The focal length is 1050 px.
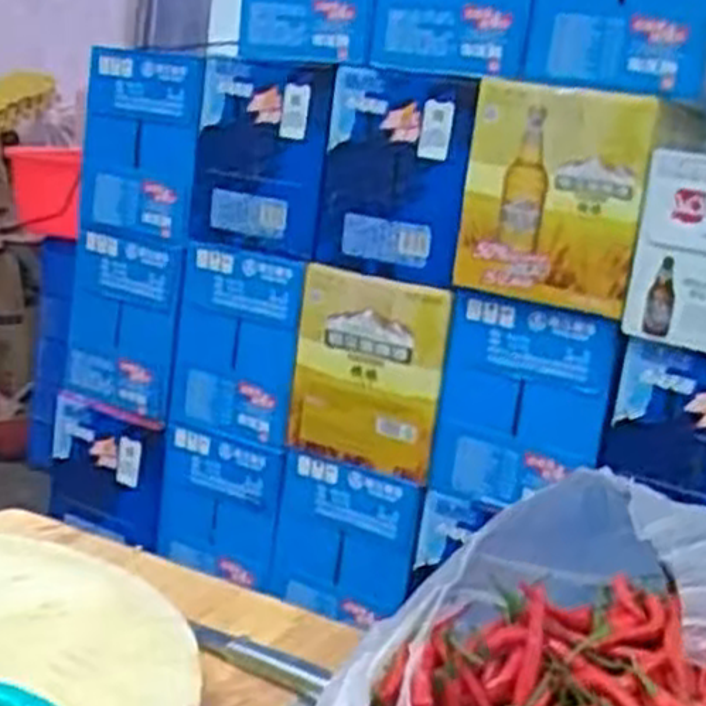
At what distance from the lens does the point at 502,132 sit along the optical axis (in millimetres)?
1325

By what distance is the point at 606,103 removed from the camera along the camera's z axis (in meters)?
1.265

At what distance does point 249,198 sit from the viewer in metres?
1.575

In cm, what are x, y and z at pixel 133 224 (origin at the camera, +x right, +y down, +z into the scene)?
(-34.7, -20.4, 164.5)

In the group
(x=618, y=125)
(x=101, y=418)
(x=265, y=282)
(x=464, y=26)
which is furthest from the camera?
(x=101, y=418)

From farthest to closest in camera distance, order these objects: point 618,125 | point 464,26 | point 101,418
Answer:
point 101,418
point 464,26
point 618,125

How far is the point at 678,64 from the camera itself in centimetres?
123.5

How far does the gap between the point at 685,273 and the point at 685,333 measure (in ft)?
0.244

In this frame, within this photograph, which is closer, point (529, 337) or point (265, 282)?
point (529, 337)

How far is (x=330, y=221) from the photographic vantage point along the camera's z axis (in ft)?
4.911

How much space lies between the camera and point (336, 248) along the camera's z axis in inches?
59.34

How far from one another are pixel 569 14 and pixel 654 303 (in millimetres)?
375

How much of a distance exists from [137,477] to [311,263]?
0.500 m

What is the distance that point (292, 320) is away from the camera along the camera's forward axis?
1.559m

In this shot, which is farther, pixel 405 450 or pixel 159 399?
pixel 159 399

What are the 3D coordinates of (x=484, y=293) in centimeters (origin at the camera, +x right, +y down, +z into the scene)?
(17.4, -7.9, 139.1)

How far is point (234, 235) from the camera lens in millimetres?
1593

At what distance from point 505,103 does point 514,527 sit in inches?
32.85

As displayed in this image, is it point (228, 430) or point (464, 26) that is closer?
point (464, 26)

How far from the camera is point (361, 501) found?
5.056 ft

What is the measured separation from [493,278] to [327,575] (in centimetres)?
52.4

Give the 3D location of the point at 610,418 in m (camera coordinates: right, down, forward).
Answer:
(0.326, 0.082, 1.350)

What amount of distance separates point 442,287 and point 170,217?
46.3cm
